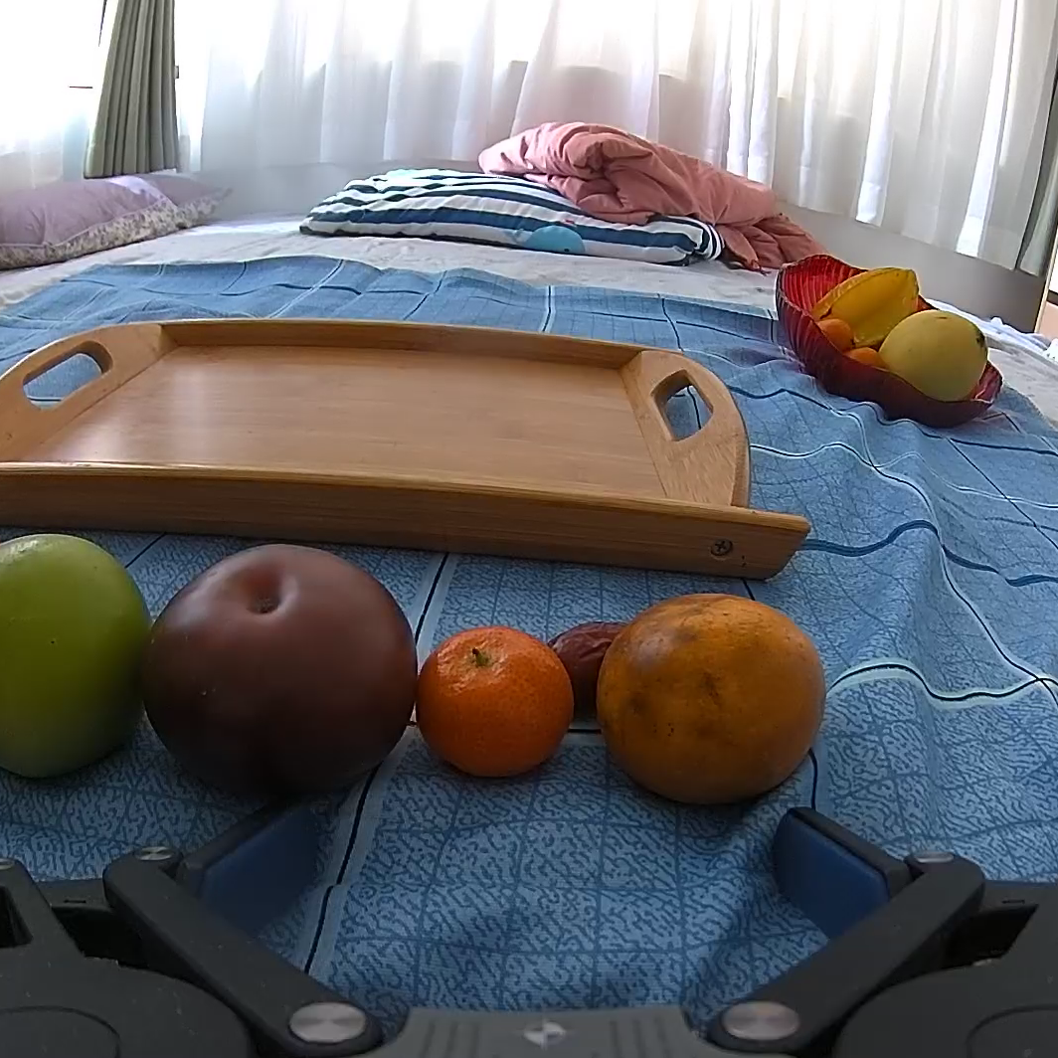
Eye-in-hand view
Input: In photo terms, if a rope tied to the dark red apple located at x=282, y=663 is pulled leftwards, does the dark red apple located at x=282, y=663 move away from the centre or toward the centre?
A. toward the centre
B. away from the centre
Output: B.
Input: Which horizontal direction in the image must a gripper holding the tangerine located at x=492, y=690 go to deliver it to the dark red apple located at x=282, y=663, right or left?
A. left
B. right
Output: A.
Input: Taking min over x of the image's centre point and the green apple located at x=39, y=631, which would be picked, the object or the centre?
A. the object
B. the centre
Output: A.
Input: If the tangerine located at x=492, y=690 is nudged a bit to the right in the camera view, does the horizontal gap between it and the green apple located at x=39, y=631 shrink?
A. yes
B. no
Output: B.
